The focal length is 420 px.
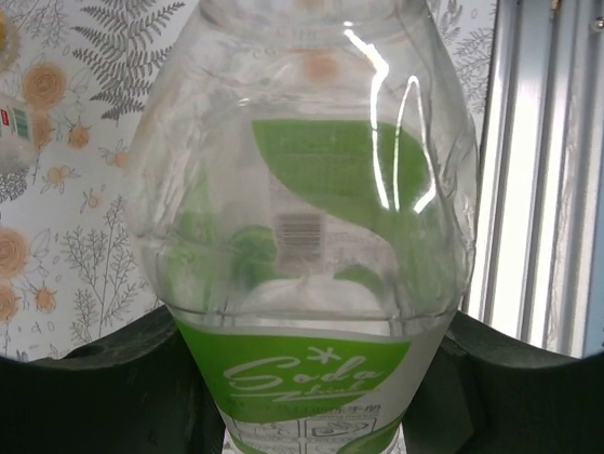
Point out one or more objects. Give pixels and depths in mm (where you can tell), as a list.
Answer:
- aluminium rail [534, 175]: 327 mm
- short green-tinted bottle [312, 208]

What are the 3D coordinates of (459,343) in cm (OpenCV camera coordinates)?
(3.0, 2.2, 8.1)

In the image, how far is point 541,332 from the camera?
0.320 metres

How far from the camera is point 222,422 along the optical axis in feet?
0.363

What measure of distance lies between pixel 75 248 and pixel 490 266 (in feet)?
1.106

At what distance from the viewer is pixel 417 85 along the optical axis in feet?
0.998

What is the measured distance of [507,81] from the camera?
0.332m

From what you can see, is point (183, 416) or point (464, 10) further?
point (464, 10)

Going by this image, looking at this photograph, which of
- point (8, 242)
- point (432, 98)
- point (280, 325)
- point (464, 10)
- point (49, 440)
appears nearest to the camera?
point (49, 440)

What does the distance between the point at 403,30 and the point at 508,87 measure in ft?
0.327

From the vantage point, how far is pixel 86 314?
1.150 feet

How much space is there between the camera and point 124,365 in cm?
6.2

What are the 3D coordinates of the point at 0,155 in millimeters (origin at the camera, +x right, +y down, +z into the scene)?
(-234, -56, 327)

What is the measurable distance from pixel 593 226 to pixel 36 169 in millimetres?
457

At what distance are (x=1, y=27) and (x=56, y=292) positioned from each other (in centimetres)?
22.4

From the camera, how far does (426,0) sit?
1.114 ft

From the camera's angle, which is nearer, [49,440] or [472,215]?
[49,440]

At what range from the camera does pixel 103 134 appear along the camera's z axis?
0.358 meters
